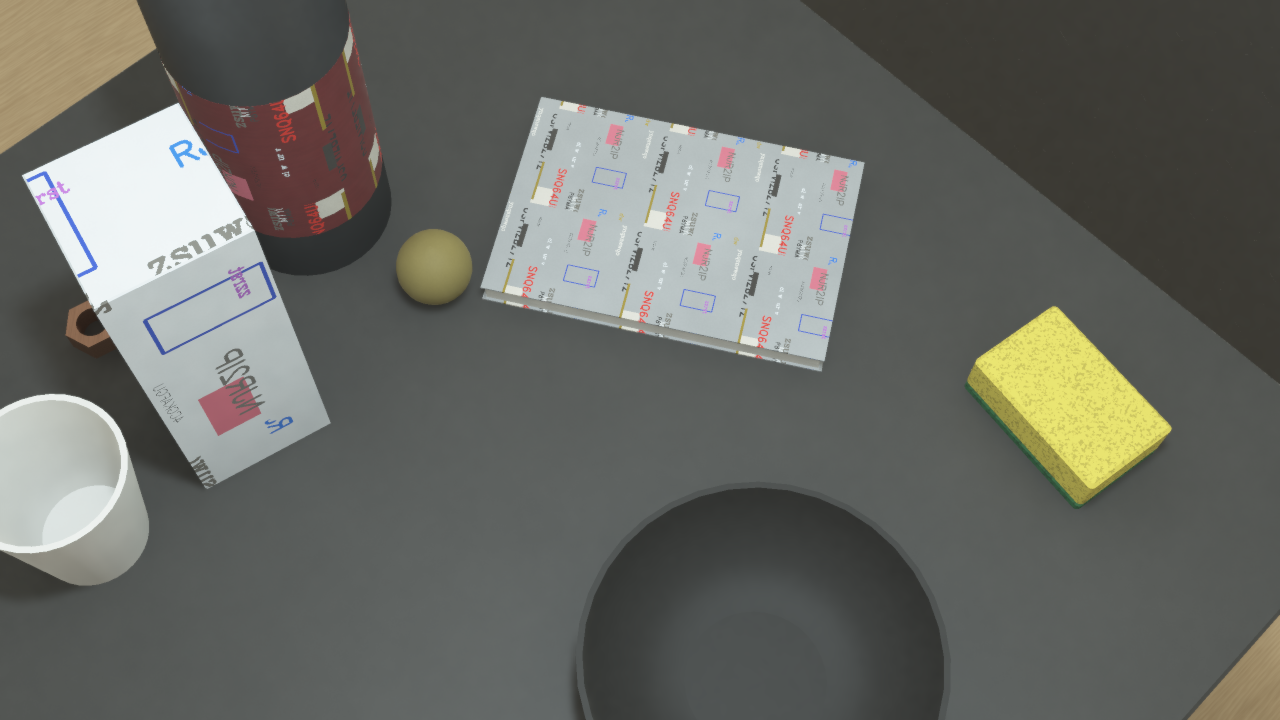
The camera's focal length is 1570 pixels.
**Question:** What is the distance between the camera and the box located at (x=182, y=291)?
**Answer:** Its depth is about 63.9 cm.

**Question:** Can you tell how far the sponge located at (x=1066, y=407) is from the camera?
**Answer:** The camera is 78.2 cm from the sponge located at (x=1066, y=407).

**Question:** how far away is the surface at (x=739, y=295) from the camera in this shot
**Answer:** Estimated at 82.7 cm.

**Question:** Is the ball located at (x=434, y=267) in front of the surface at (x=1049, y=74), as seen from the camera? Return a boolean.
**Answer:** true

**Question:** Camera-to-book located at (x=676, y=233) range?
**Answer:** That's 84.4 cm.

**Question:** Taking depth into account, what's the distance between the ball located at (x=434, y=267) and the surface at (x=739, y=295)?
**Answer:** Roughly 16.0 cm.

